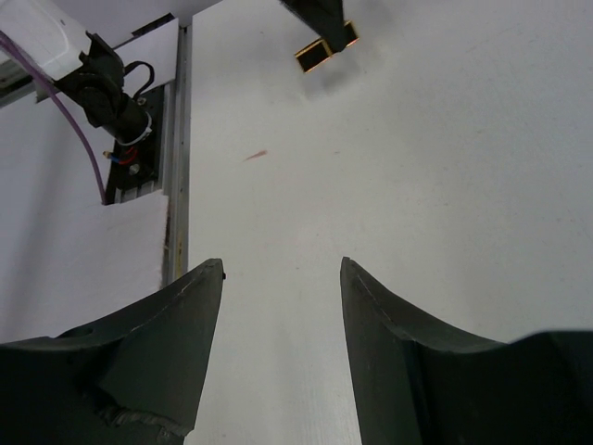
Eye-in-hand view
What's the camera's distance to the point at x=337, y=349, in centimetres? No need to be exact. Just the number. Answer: 32
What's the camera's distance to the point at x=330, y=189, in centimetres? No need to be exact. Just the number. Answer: 40
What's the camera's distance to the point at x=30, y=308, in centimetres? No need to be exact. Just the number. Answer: 50
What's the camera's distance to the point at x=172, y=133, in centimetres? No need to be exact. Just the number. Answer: 56
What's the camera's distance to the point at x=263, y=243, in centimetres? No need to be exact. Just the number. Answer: 40
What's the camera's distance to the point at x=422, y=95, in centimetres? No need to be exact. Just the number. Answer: 41
